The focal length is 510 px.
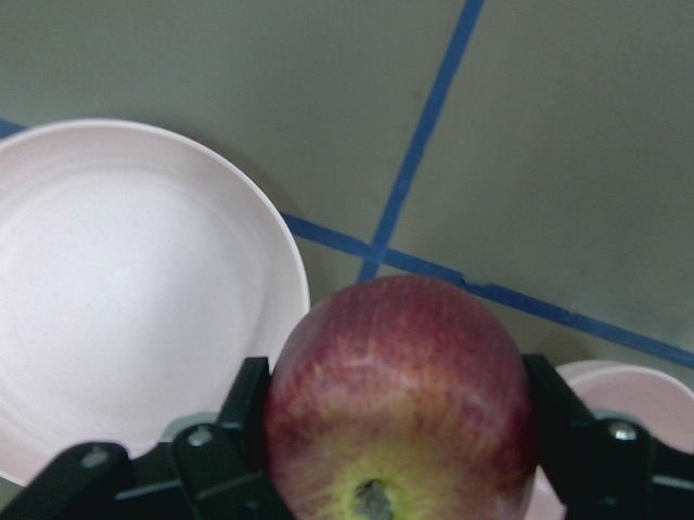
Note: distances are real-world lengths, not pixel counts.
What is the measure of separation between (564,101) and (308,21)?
0.494 ft

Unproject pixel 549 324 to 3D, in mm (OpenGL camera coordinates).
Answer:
(117, -40, -306)

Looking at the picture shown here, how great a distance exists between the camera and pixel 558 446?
0.121m

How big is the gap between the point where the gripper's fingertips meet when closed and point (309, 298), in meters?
0.138

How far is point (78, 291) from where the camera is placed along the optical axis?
27.2 cm

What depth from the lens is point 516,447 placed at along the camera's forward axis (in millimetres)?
122

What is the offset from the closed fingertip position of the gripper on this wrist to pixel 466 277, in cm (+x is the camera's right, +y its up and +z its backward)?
(5.4, 2.7, -13.8)

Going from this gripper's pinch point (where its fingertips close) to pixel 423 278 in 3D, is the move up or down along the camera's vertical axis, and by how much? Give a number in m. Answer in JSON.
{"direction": "up", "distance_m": 0.032}

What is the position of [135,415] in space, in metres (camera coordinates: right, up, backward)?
(-0.123, -0.088, -0.283)

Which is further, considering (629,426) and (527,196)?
(527,196)

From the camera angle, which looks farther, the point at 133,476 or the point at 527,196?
the point at 527,196

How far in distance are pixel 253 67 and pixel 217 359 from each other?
6.35 inches

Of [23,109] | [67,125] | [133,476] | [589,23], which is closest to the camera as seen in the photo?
[133,476]

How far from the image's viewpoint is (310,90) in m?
0.277

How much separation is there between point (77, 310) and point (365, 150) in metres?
0.180

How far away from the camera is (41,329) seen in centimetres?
27.2

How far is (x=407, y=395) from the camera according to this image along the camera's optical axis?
0.120 m

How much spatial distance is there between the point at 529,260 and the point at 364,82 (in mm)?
140

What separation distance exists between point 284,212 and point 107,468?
19.8 centimetres

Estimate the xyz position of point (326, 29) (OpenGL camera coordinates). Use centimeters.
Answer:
(-1.6, 12.3, -27.3)

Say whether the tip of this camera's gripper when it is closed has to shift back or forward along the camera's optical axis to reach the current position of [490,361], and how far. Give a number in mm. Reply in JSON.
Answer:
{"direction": "back", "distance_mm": 29}

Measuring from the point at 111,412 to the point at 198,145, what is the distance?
157 millimetres

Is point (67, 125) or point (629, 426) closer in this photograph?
point (629, 426)

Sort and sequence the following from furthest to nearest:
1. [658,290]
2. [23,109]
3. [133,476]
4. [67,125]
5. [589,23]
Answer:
[658,290], [589,23], [23,109], [67,125], [133,476]

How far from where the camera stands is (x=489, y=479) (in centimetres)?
11.9

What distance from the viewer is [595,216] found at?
30.1 centimetres

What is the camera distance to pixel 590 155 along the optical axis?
0.296 meters
